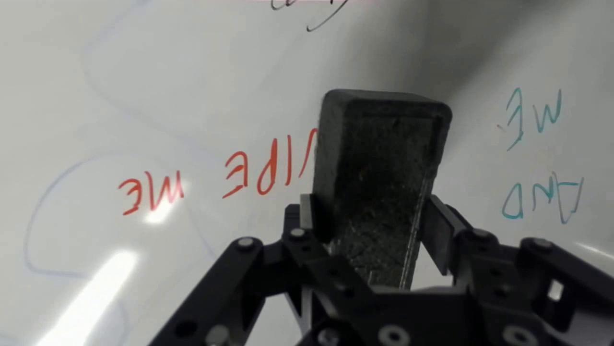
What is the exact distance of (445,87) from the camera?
10.47 inches

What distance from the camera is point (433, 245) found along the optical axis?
149 millimetres

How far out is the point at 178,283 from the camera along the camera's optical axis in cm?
24.5

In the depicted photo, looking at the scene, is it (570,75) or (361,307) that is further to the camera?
(570,75)

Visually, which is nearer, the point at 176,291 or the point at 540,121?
the point at 176,291

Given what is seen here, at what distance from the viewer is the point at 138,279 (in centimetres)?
23.9

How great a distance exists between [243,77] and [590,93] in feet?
0.945

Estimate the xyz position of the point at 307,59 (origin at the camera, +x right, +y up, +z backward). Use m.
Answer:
(0.000, 0.079, -0.241)

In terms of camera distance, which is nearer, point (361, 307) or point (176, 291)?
point (361, 307)

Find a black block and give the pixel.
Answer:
(379,175)

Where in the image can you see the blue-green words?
[542, 197]

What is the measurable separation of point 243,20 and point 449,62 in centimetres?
15.5

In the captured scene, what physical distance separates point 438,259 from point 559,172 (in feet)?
0.741

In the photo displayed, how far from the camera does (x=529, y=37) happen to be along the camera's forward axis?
0.900 feet

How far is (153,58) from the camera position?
221 millimetres

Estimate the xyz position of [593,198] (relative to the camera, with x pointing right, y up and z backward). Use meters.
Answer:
(0.254, -0.022, -0.309)

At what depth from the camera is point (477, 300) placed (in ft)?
0.297

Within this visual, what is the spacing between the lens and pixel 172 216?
0.237 metres

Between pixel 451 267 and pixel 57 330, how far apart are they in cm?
25.2

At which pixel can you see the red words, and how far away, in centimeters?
(274, 168), 24.7 centimeters
